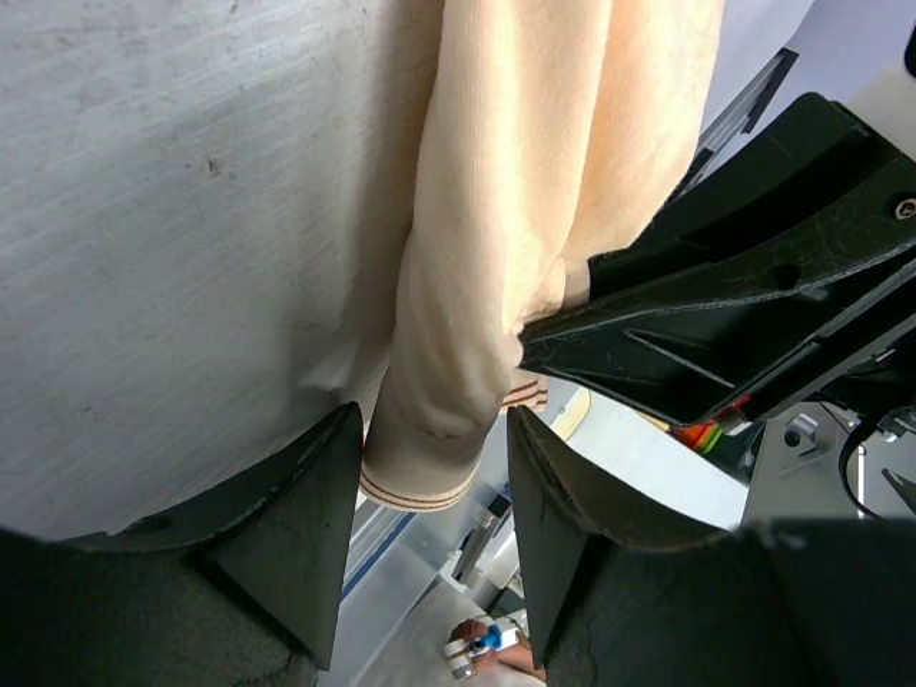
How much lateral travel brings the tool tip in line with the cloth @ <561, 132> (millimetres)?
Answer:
right by 23 millimetres
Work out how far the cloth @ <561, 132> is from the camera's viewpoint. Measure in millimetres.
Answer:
94 millimetres
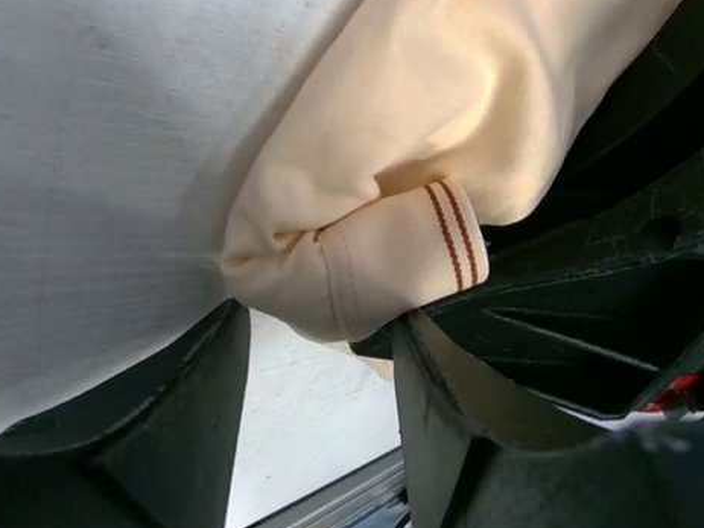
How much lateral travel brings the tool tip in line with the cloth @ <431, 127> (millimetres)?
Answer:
right by 24 millimetres
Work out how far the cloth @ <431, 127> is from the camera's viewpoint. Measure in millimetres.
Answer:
127 millimetres
